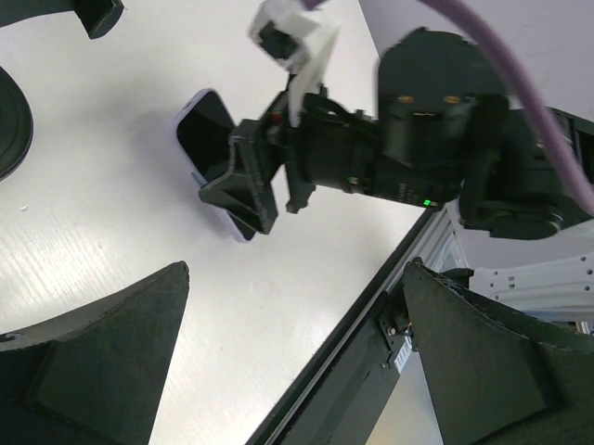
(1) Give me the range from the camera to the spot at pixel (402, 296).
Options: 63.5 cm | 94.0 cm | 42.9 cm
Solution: 63.5 cm
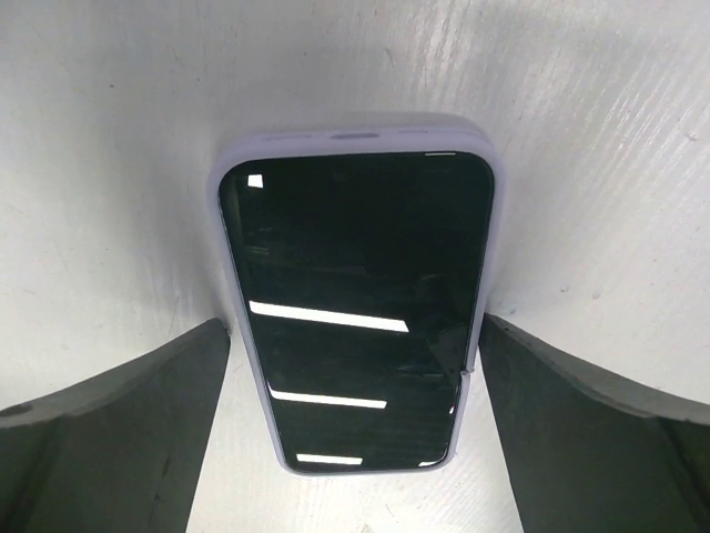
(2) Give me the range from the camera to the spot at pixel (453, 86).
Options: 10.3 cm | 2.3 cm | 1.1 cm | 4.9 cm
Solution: 10.3 cm
